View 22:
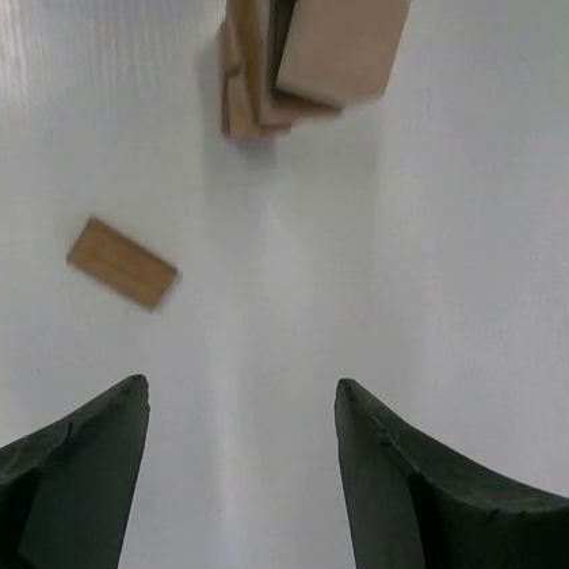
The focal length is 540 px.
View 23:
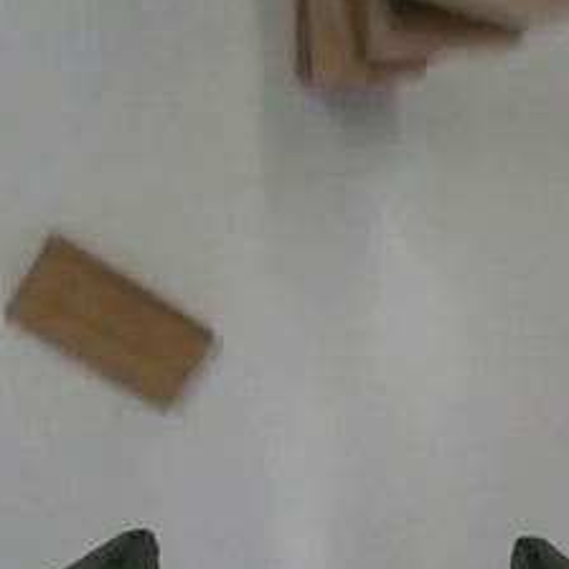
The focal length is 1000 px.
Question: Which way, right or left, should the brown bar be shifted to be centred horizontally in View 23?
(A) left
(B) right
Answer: B

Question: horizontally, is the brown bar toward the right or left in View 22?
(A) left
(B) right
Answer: A

